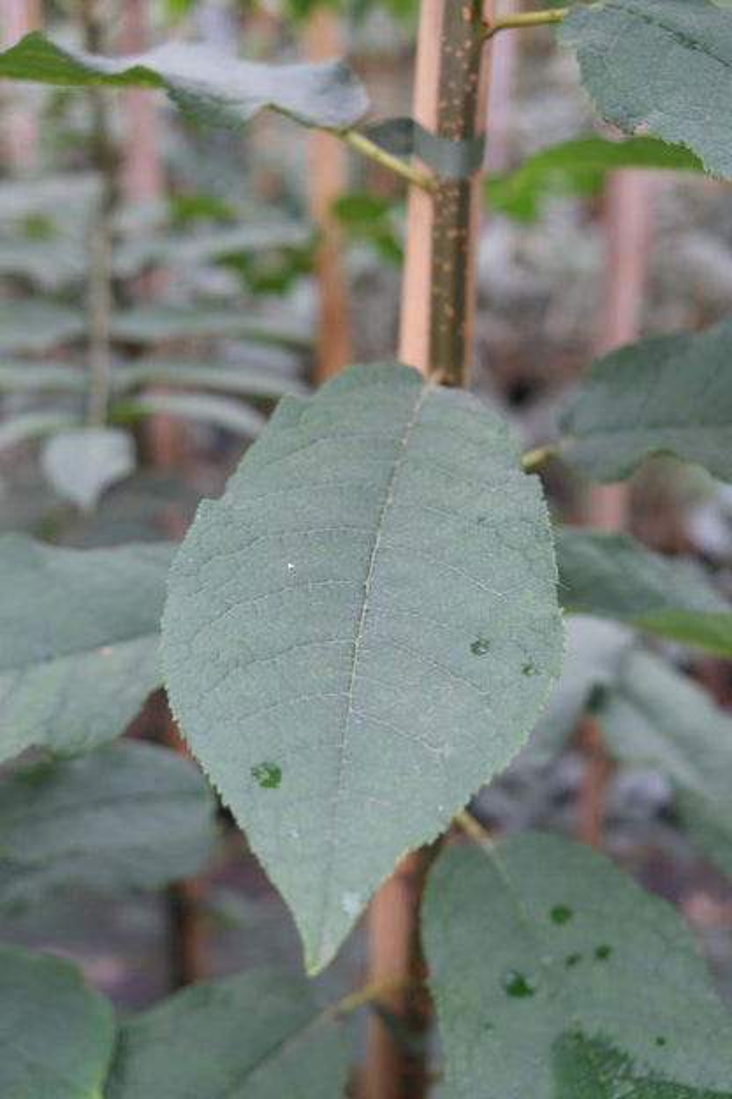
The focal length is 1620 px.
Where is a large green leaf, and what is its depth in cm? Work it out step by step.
Pixel: (359, 633)
Opposite edges: (307, 960), (412, 374)
Span in the image = sqrt((412 - 307)**2 + (960 - 374)**2) = 595 px
True span ~ 12.0 cm
Distance from the camera = focal length * true span / span in the image = 1620 * 12.0 / 595 = 32.7 cm
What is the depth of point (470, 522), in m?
0.35
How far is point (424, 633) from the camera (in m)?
0.33
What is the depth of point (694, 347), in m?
0.44
